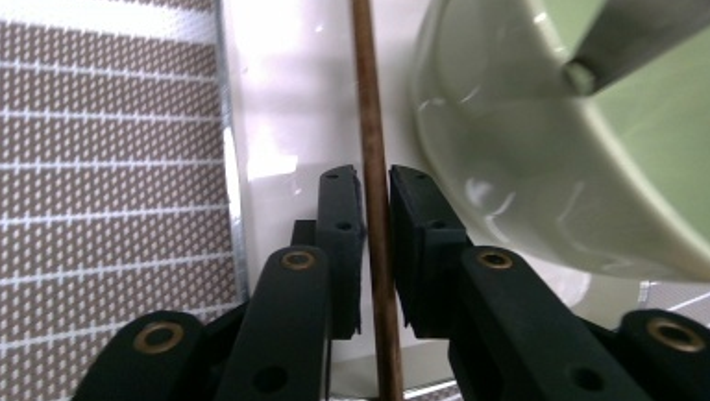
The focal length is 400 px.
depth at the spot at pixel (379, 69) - 13.8 cm
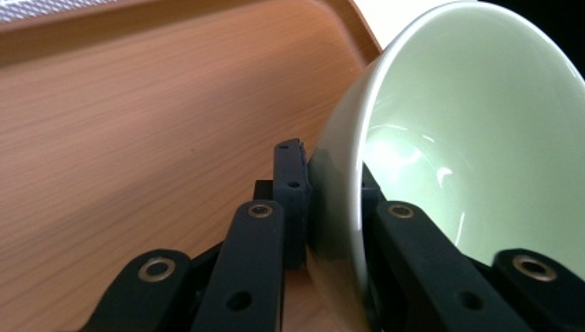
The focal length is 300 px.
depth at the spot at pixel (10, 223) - 8.9 cm
